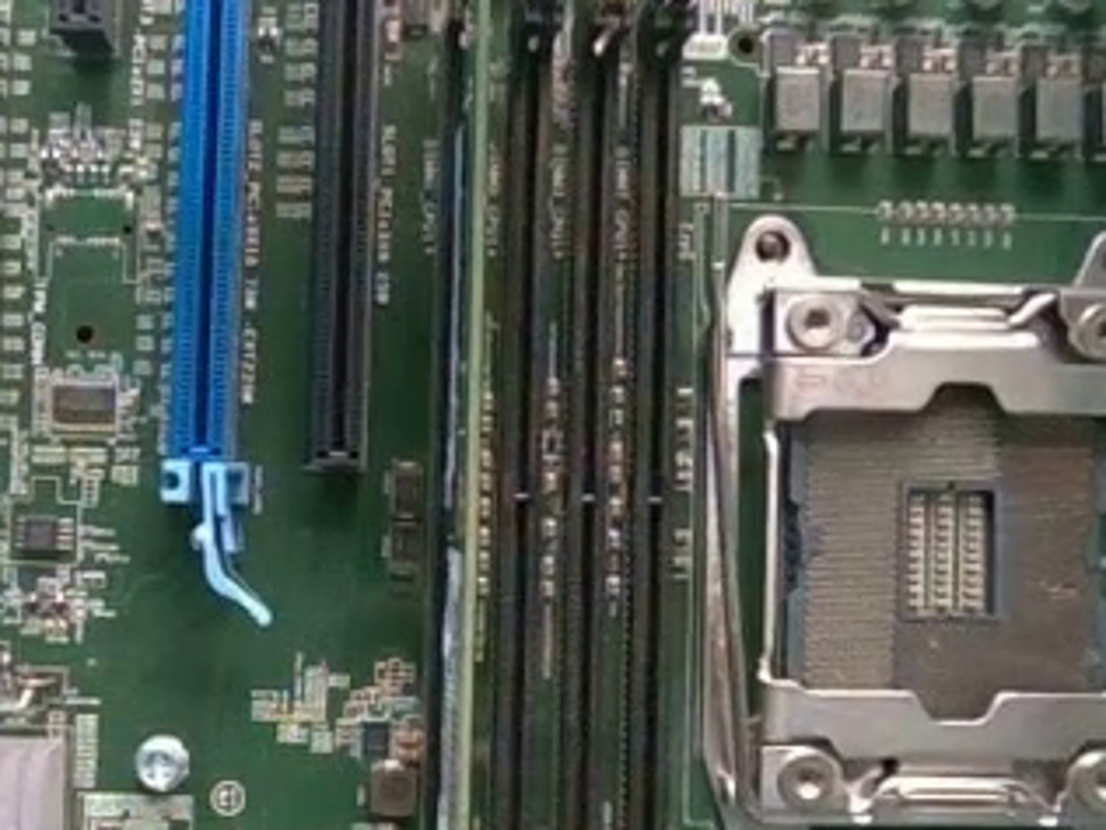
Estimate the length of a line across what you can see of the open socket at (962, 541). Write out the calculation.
Actual span ≈ 8.3 cm
Opposite edges: (958, 824), (967, 288)
Span in the image = sqrt((967 - 958)^2 + (824 - 288)^2) = 536 px
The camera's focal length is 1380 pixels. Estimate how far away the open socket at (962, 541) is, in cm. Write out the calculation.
Depth = focal length * actual span / span in the image = 1380 * 8.3 / 536 = 21.4 cm
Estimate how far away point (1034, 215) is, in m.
0.220
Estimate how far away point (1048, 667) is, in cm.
21.4
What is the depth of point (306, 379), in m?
0.216
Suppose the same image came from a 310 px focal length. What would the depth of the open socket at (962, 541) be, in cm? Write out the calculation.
Depth = focal length * actual span / span in the image = 310 * 8.3 / 536 = 4.8 cm
